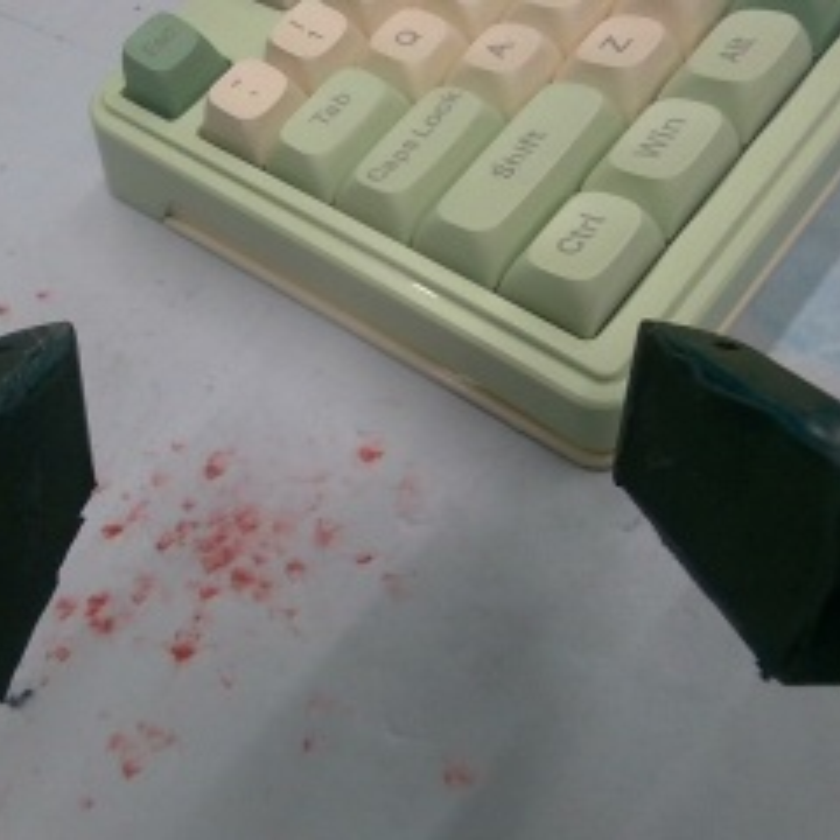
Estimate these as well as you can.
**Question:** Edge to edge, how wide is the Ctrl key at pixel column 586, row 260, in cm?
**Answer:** 2.3cm or so.

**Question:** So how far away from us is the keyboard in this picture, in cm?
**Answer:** It's 13.0cm away.

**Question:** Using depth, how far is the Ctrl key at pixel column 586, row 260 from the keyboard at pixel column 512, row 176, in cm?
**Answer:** I get 2.2cm.

